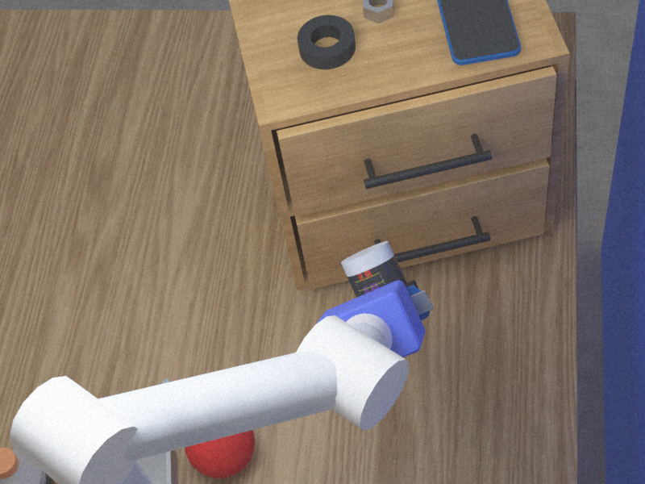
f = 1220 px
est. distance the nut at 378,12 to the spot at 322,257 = 0.3 m
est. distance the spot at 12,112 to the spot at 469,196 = 0.7 m
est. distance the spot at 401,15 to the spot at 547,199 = 0.3 m
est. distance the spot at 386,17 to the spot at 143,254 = 0.5 m
